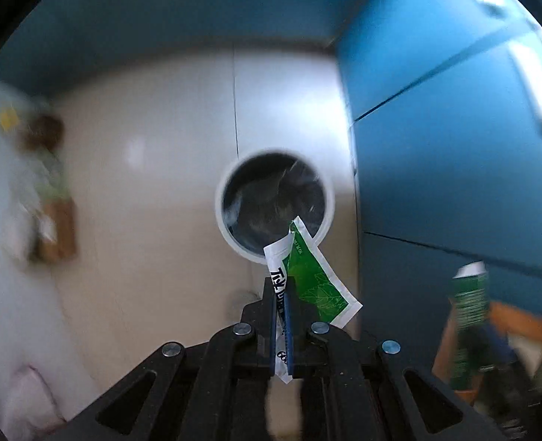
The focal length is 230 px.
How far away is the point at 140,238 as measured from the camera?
676 millimetres

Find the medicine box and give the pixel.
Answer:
(468, 298)

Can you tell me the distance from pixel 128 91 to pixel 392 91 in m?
0.865

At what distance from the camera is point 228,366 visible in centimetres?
5.9

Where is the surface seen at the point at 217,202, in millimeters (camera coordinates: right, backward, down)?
(-109, -461, -38)

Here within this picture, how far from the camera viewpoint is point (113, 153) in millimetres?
641

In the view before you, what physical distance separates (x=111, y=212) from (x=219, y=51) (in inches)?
27.33

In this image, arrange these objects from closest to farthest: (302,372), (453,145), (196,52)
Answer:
(302,372), (453,145), (196,52)

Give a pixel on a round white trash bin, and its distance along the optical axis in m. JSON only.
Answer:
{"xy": [275, 203], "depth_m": 0.598}

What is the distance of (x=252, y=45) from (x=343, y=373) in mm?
899

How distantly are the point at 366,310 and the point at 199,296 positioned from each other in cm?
56.3

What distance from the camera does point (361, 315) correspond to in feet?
2.319

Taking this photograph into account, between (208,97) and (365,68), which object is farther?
(208,97)

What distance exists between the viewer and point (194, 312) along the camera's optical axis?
716mm

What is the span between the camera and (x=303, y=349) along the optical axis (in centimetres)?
7.2

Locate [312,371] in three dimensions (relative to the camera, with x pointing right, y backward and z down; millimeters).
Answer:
(14, -65, 51)

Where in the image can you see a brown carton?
(52,226)

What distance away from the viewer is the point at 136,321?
686 millimetres

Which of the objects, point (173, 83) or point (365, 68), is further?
point (173, 83)

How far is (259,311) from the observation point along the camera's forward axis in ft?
0.312
